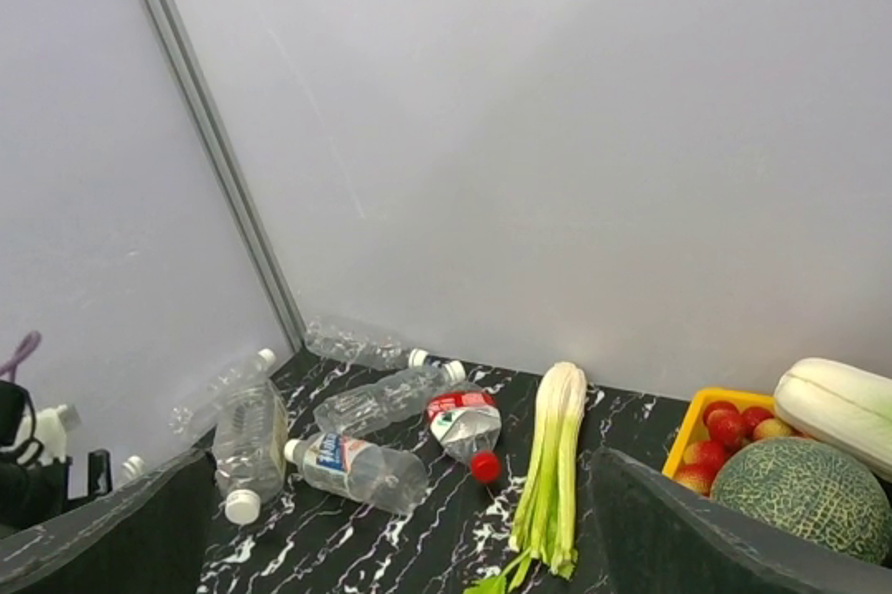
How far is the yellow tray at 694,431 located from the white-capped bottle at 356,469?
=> 37cm
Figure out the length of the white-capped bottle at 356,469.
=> 19cm
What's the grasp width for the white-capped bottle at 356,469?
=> 7cm
